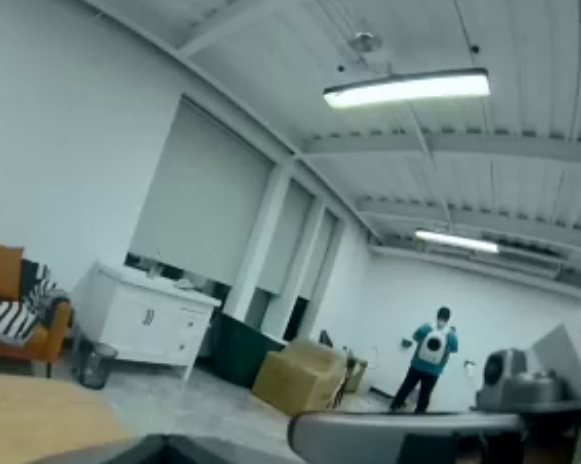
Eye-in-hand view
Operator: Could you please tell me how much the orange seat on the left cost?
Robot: I'm sorry, but I can't tell its price from the photo.
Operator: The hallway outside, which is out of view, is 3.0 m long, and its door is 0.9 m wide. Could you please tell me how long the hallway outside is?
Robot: The hallway outside is 3.0 m long.
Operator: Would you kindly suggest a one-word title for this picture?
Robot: Indoors
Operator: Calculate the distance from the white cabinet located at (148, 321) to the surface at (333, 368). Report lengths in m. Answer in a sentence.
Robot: As the crow flies, the white cabinet located at (148, 321) to the surface at (333, 368) is 1.95 m.
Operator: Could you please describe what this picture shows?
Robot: It shows a tilted view of a white-walled room with ceiling lights, covered windows, a white cabinet, an orange seat, cardboard boxes and a person wearing a backpack in the background.
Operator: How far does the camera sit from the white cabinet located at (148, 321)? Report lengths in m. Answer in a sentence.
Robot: Judging by eye, the white cabinet located at (148, 321) is 2.08 m from the camera.
